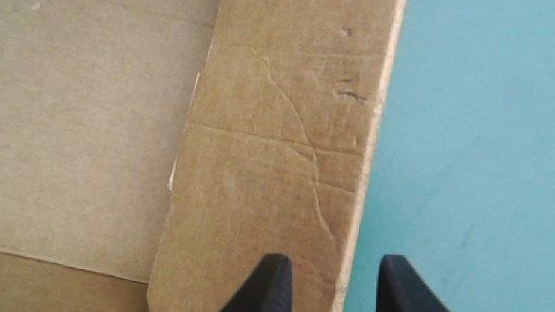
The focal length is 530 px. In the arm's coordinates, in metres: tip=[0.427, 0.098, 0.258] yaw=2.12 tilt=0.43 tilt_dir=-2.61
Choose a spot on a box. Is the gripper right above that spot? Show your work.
Box: at (117, 73)
Spot straight below the gripper: (326, 232)
Error right in the image ≈ -0.117 m
Error up in the image ≈ 0.085 m
Image right, in the arm's axes = (cos(yaw), sin(yaw)) = (cos(2.12), sin(2.12)) = (-0.522, 0.853)
Image up, in the arm's axes = (-sin(yaw), cos(yaw)) = (-0.853, -0.522)
Move = error right × image right + error up × image up = -0.117 × (-0.522, 0.853) + 0.085 × (-0.853, -0.522) = (-0.011, -0.144) m
Target = tip + move = (0.427, 0.098) + (-0.011, -0.144) = (0.416, -0.046) m
Distance to move = √((-0.011)² + (-0.144)²) = 0.144 m
Lined up (within 0.02 m)? 0.144 ≥ 0.02, so no
